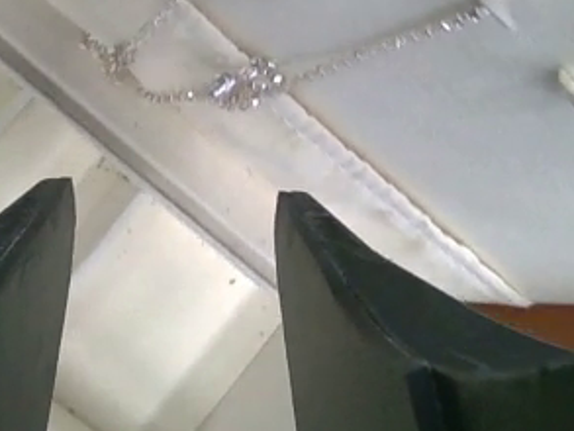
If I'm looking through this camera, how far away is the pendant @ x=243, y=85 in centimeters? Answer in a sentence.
Its depth is about 19.6 centimetres.
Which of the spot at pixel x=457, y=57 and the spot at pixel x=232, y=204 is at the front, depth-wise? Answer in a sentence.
The nearer one is the spot at pixel x=457, y=57.
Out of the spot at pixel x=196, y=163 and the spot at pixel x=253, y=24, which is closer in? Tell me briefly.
The spot at pixel x=253, y=24, I think.
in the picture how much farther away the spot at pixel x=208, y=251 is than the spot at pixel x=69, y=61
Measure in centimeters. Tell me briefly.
Roughly 8.6 centimetres.
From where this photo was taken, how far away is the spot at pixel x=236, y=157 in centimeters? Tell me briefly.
Approximately 23.4 centimetres.
